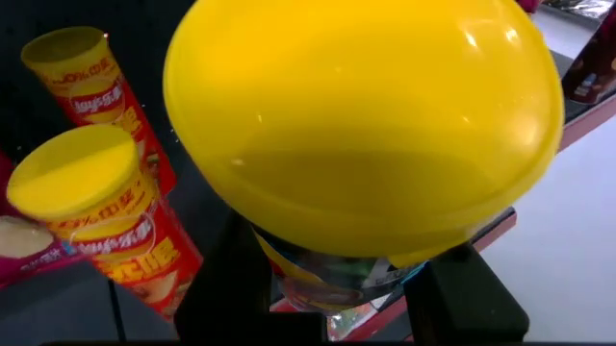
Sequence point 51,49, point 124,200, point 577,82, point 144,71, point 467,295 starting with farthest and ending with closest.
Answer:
1. point 577,82
2. point 144,71
3. point 51,49
4. point 124,200
5. point 467,295

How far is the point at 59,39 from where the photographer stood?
11.88 inches

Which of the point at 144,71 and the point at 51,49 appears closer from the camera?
the point at 51,49

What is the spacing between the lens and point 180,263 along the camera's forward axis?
0.830 feet

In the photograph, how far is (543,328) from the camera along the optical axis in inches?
47.78

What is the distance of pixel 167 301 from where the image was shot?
267 millimetres

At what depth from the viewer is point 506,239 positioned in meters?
1.343

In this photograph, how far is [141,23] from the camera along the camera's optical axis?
1.200 ft

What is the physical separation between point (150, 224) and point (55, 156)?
6.8cm

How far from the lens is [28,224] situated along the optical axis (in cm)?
33.6

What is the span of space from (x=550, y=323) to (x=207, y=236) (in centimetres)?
142.7

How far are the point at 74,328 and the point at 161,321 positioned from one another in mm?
91

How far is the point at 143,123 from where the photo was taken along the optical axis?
36.7cm

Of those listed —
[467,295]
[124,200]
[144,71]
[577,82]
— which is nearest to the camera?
[467,295]

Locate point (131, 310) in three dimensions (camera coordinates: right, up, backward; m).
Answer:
(-0.186, -0.139, -0.329)

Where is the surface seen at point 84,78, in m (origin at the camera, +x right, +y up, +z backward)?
(-0.209, 0.096, -0.290)

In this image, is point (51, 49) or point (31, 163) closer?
point (31, 163)

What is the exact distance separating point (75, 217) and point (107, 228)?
1.9 cm

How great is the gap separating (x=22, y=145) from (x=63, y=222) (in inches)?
11.89

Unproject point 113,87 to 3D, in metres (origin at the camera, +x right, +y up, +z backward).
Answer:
(-0.196, 0.094, -0.313)

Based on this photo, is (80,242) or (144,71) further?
(144,71)

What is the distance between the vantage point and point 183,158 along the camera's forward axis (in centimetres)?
47.3

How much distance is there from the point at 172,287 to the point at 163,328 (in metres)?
0.088
